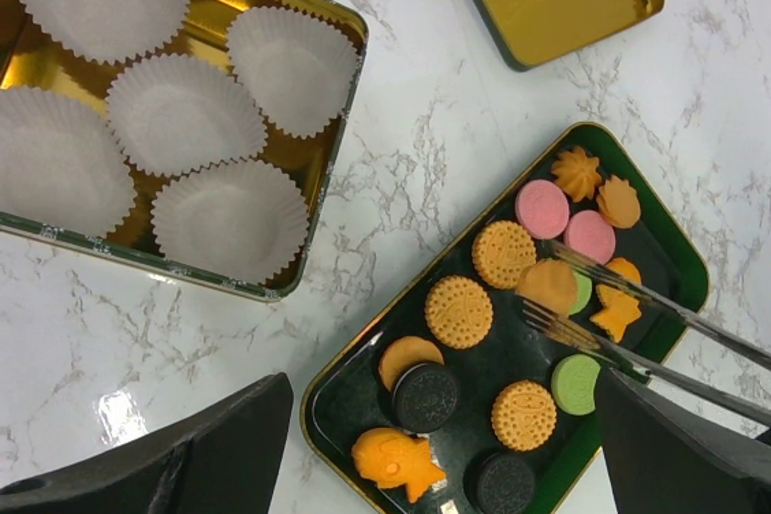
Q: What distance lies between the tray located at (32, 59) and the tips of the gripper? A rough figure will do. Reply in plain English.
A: Right now, the tray located at (32, 59) is 29 centimeters from the gripper tips.
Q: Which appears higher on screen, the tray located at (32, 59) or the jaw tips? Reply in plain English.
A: In the picture, the tray located at (32, 59) appears higher than the jaw tips.
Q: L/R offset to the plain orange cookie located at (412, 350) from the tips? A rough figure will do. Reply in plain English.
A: The TCP must translate sideways to align with the plain orange cookie located at (412, 350), by 2 centimeters left.
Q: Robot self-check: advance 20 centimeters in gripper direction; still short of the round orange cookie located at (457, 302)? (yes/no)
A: no
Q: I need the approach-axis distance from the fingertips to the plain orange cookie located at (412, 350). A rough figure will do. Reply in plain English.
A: Counting only the direction the gripper points, the plain orange cookie located at (412, 350) is ahead of the jaw tips by 12 centimeters.
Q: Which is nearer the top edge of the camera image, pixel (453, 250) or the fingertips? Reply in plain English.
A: Pixel (453, 250) is closer to the top edge than the fingertips.
